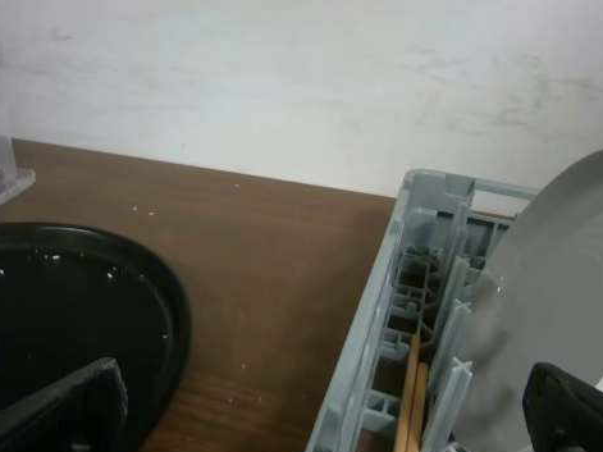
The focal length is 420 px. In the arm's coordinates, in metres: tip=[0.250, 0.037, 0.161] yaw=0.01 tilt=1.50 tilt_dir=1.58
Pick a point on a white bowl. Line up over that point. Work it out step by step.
White bowl: pixel (583, 286)
Going straight down, the gripper lands: below the image
Error right in the image ≈ 0.151 m
Error up in the image ≈ 0.122 m
Image right, in the arm's axes = (cos(yaw), sin(yaw)) = (cos(0.01), sin(0.01)) = (1.000, 0.010)
Image up, in the arm's axes = (-sin(yaw), cos(yaw)) = (-0.010, 1.000)
Move = error right × image right + error up × image up = 0.151 × (1.000, 0.010) + 0.122 × (-0.010, 1.000) = (0.150, 0.124) m
Target = tip + move = (0.250, 0.037) + (0.150, 0.124) = (0.400, 0.161) m
Distance to move = √(0.150² + 0.124²) = 0.195 m
Lined up before the move (within 0.02 m)? 0.195 ≥ 0.02, so no
